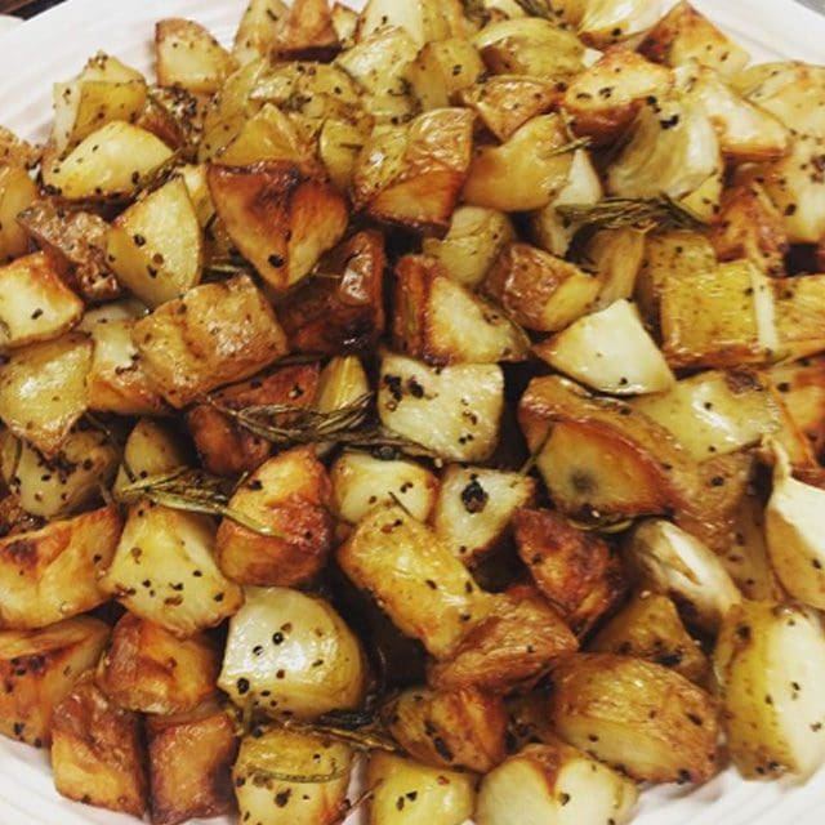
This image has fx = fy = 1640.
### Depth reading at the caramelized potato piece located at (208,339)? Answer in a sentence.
I'd estimate 34 cm.

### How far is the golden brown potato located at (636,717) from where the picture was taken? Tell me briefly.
32 cm, roughly.

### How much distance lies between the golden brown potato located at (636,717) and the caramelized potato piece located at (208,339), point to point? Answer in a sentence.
I'd say 12 cm.

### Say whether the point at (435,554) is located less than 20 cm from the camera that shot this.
No.

